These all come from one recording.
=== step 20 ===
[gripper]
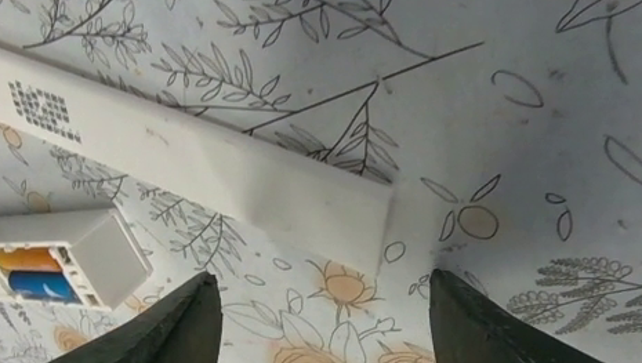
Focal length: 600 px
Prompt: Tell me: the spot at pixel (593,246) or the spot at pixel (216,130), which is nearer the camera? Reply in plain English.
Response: Of the spot at pixel (593,246) and the spot at pixel (216,130), the lower depth value goes to the spot at pixel (593,246).

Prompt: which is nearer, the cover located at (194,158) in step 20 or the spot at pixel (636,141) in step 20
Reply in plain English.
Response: Weighing the cover located at (194,158) in step 20 against the spot at pixel (636,141) in step 20 for camera distance, the nearer is the spot at pixel (636,141) in step 20.

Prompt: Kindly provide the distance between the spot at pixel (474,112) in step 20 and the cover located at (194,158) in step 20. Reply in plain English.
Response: The cover located at (194,158) in step 20 lies at a distance from the spot at pixel (474,112) in step 20 of about 8.4cm.

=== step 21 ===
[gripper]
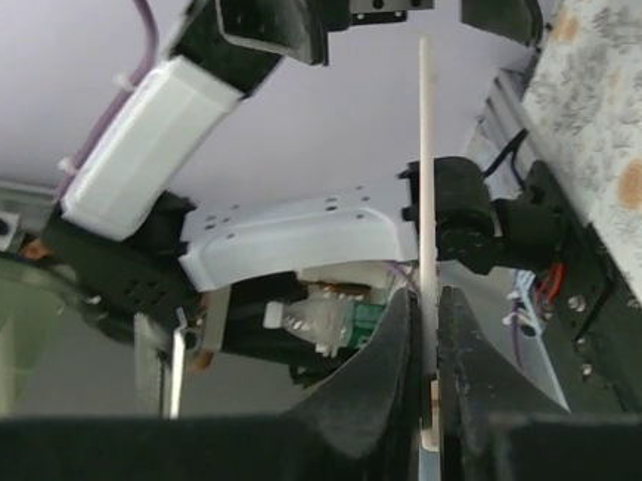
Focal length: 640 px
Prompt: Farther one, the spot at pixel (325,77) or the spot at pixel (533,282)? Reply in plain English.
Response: Between the spot at pixel (533,282) and the spot at pixel (325,77), the one that lies farther from the camera is the spot at pixel (325,77).

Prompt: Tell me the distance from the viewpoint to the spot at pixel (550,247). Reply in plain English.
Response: Seen from the camera, the spot at pixel (550,247) lies at a depth of 54.1cm.

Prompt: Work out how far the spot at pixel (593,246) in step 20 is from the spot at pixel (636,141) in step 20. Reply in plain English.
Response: The 3D distance between the spot at pixel (593,246) in step 20 and the spot at pixel (636,141) in step 20 comes to 2.6cm.

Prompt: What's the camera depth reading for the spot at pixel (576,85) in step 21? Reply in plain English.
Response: The depth of the spot at pixel (576,85) in step 21 is 58.3cm.

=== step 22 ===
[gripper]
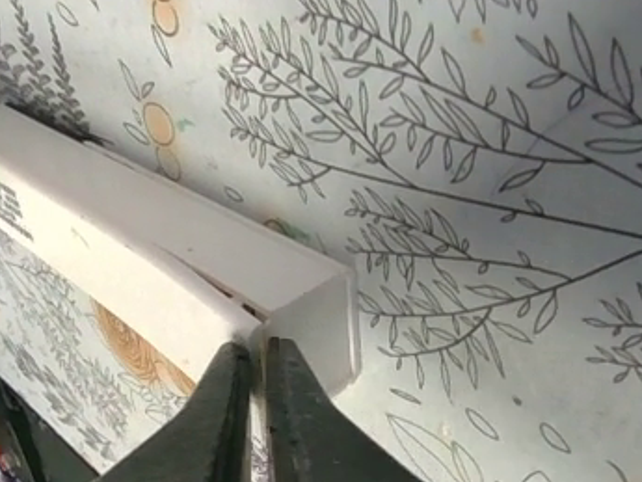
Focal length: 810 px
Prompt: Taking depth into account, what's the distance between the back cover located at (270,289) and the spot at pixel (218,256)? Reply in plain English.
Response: The segment joining the back cover located at (270,289) and the spot at pixel (218,256) has a length of 1.7cm.

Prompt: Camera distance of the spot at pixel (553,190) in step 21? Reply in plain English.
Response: Relative to the camera, the spot at pixel (553,190) in step 21 sits at a depth of 58.4cm.

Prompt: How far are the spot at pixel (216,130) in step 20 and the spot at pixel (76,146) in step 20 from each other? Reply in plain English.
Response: From the spot at pixel (216,130) in step 20 to the spot at pixel (76,146) in step 20 it is 6.4cm.

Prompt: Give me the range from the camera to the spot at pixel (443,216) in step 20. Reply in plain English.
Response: Relative to the camera, the spot at pixel (443,216) in step 20 sits at a depth of 13.9cm.

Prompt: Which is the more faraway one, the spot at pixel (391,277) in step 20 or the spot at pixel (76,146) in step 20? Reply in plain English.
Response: Between the spot at pixel (391,277) in step 20 and the spot at pixel (76,146) in step 20, the more distant from the lens is the spot at pixel (76,146) in step 20.

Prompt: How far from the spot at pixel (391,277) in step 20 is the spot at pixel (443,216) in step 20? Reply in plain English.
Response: From the spot at pixel (443,216) in step 20 to the spot at pixel (391,277) in step 20 it is 2.8cm.

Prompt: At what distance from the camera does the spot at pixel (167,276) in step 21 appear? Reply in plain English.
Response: The range from the camera to the spot at pixel (167,276) in step 21 is 55.2cm.

